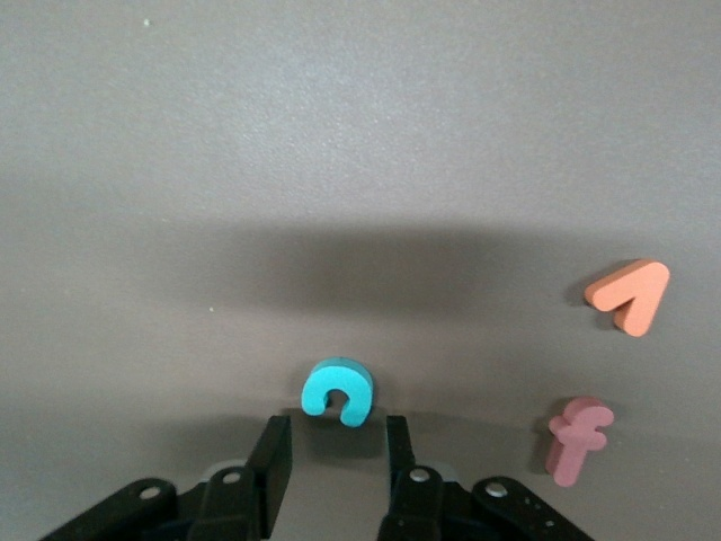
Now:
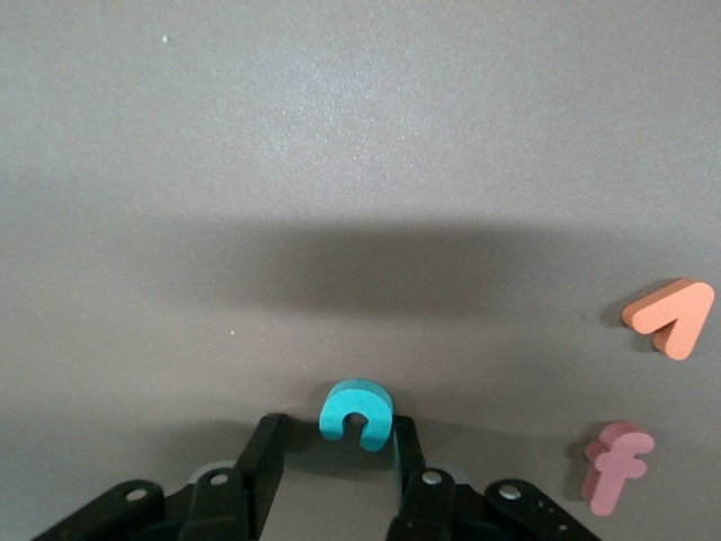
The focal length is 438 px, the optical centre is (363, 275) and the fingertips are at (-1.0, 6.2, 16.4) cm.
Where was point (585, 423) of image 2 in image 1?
[550, 398]
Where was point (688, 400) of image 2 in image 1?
[646, 375]
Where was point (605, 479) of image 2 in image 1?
[568, 452]
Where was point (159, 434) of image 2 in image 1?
[161, 428]
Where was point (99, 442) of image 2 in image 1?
[104, 436]
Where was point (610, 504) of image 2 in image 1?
[572, 475]
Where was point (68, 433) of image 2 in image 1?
[71, 426]
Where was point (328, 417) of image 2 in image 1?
[310, 393]
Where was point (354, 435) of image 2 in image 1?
[336, 411]
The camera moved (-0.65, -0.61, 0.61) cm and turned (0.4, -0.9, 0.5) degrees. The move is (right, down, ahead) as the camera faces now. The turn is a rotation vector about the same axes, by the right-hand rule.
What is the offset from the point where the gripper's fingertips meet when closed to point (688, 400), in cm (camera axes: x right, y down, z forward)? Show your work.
Match in image 1: (646, 375)
Lens distortion: small
With the camera's turn undone = (646, 375) rotated by (-0.4, 0.9, -0.5) degrees = (657, 377)
Shift in x = 657 − 688 = -31 px
Pixels from centre = 657 − 363 = 294 px
Depth = (focal length × move right − pixels from centre × move ahead) ÷ shift = (438 × (-0.65) − 294 × 0.61) ÷ (-31) = (-284.7 − 179.34) ÷ (-31) = -464.04 ÷ (-31) = 15.0 cm
Right of the camera ≈ 11.3 cm
Down from the camera ≈ 4.3 cm
Offset = (right, down, depth) − fingertips = (11.3, 4.3, 15.0) − (-1.0, 6.2, 16.4) = (12.3, -1.9, -1.4) cm
If I closed now, would that point be between the fingertips? no
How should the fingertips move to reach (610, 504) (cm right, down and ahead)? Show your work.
Match in image 1: (572, 475)
Lens distortion: small
With the camera's turn undone = (572, 475) rotated by (-0.4, 0.9, -0.5) degrees = (583, 478)
Shift in x = 583 − 610 = -27 px
Pixels from centre = 583 − 363 = 220 px
Depth = (focal length × move right − pixels from centre × move ahead) ÷ shift = (438 × (-0.65) − 220 × 0.61) ÷ (-27) = (-284.7 − 134.2) ÷ (-27) = -418.9 ÷ (-27) = 15.5 cm
Right of the camera = (x − centre x) × depth ÷ focal length = (610 − 363) × 15.5 ÷ 438 = 8.7 cm
Down from the camera = (y − centre y) × depth ÷ focal length = (504 − 275) × 15.5 ÷ 438 = 8.1 cm
Offset = (right, down, depth) − fingertips = (8.7, 8.1, 15.5) − (-1.0, 6.2, 16.4) = (9.7, 1.9, -0.9) cm
If I closed now, would that point be between the fingertips? no
